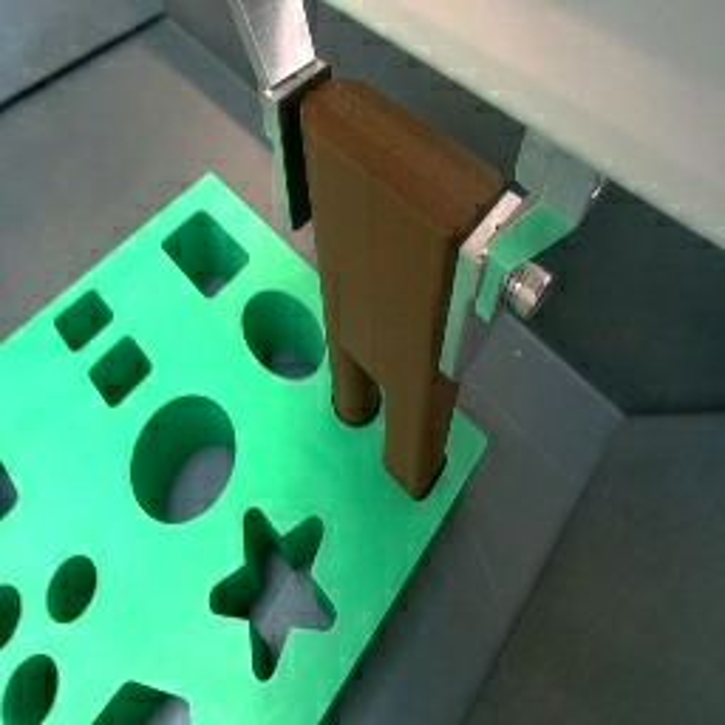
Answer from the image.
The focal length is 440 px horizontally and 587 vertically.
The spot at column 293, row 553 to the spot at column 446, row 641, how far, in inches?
About 3.5 inches, straight-line.
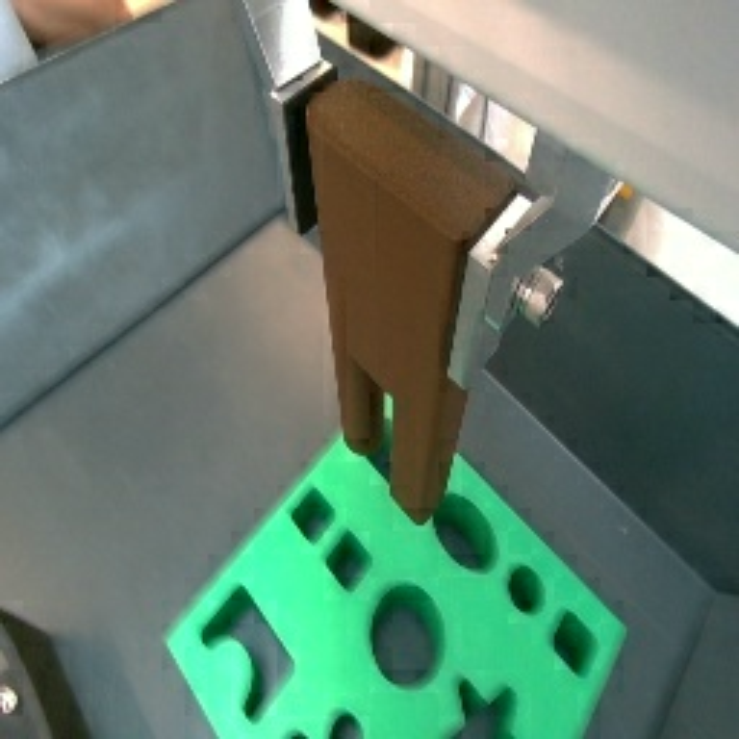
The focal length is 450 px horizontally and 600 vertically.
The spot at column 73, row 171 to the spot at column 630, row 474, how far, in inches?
About 22.1 inches, straight-line.
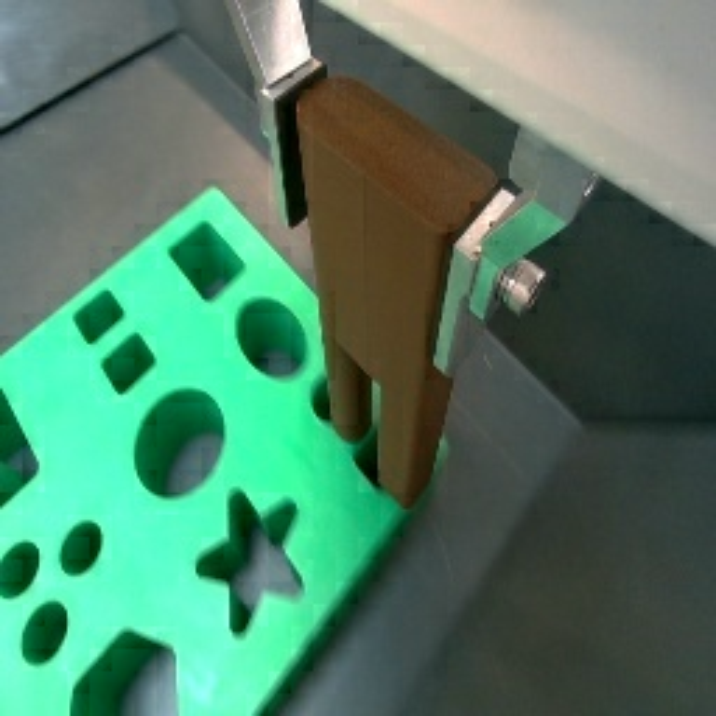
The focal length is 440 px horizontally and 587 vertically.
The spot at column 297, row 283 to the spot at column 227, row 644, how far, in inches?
About 6.6 inches, straight-line.
